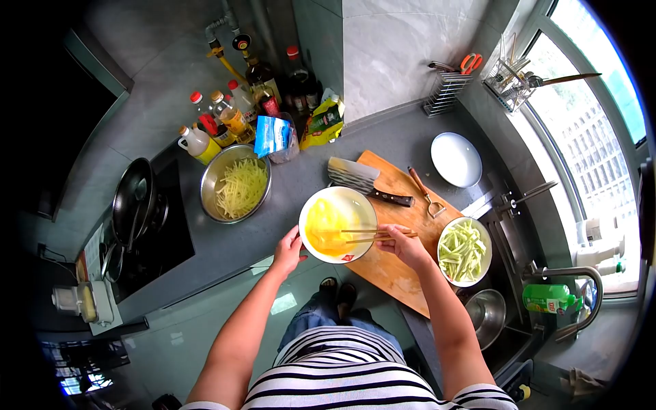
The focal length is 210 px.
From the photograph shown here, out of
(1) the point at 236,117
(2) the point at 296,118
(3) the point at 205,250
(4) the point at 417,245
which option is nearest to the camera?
(4) the point at 417,245

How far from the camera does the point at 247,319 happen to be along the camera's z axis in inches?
13.39

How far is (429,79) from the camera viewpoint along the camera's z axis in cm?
56.5

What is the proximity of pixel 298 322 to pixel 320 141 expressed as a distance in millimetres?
552

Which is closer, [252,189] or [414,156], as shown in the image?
[252,189]

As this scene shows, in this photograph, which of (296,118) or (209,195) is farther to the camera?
(296,118)

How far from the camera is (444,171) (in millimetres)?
599

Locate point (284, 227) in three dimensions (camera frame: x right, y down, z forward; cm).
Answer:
(-14.8, 4.3, 60.6)

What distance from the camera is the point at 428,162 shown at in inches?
25.12

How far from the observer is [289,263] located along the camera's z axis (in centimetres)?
46.4

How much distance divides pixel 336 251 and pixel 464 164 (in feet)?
1.67

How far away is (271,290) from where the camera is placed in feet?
1.33

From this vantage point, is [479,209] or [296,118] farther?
[296,118]

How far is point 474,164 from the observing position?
596mm

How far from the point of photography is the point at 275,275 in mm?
430

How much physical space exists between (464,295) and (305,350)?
2.538 feet

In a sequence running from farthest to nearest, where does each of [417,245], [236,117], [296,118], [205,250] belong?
1. [296,118]
2. [205,250]
3. [236,117]
4. [417,245]

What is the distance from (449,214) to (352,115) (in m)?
0.43

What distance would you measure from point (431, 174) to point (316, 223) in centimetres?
39.9

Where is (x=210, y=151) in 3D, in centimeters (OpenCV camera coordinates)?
(-40.6, -19.9, 57.8)

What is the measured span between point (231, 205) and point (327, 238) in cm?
31.1

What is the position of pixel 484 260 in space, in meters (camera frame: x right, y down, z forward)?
(0.468, 0.150, 0.527)

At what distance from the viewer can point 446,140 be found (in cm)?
59.6
